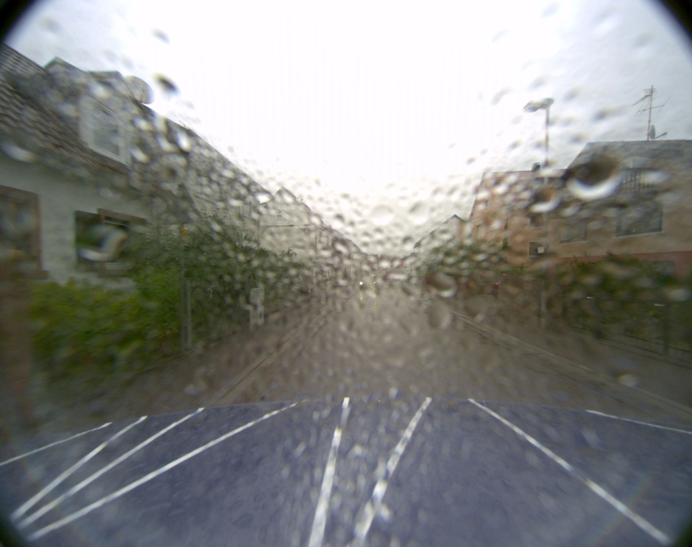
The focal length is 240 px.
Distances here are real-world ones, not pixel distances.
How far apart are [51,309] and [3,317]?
1.43m

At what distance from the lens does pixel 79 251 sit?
198 inches

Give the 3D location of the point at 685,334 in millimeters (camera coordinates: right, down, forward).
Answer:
(8118, 1391, 5834)

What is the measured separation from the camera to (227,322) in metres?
6.94

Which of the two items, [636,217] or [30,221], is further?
[636,217]

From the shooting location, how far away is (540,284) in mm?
7151

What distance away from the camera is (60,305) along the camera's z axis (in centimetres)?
346

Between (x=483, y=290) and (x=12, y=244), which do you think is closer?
(x=12, y=244)

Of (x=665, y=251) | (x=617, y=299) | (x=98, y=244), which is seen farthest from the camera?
(x=665, y=251)

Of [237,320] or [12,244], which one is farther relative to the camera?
[237,320]

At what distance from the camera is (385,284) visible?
34.3 m

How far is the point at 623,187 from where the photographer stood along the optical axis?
11021 mm

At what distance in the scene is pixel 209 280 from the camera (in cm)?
569

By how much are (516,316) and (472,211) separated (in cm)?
2699

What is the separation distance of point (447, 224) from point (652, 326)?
124 ft

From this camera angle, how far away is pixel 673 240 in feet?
33.9

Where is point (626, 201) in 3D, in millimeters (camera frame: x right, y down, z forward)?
(13452, -3575, 11691)

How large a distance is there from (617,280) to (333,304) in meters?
10.8

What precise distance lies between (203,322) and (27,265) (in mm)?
2989

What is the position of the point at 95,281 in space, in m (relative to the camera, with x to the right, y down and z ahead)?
(-5.55, 0.13, 5.36)

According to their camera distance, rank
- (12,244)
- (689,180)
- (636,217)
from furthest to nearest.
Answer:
(636,217)
(689,180)
(12,244)

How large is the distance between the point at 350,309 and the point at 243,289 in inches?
217

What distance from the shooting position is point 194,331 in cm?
542
